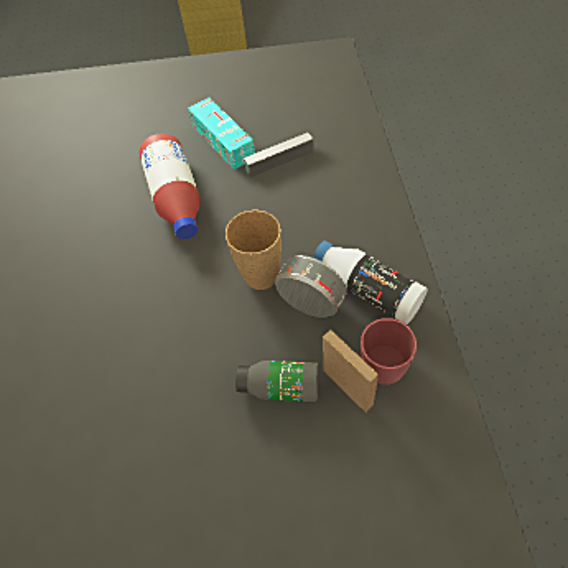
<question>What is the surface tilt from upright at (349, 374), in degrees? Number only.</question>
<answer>1</answer>
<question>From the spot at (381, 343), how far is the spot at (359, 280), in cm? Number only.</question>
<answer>8.1</answer>
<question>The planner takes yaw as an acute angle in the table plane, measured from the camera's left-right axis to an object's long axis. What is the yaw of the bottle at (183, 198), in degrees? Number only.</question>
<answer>71</answer>
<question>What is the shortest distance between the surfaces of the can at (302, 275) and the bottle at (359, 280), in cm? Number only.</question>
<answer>1.1</answer>
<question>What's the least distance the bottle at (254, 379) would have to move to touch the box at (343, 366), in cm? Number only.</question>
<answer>0.6</answer>
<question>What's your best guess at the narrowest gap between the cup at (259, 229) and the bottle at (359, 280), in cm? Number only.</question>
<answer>4.4</answer>
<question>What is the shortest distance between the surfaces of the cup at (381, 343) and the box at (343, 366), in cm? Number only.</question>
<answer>1.6</answer>
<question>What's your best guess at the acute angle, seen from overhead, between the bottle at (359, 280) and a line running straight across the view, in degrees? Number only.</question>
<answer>38</answer>
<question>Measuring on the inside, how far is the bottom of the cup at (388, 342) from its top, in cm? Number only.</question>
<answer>5.6</answer>
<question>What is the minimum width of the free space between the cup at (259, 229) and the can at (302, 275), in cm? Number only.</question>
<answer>0.8</answer>
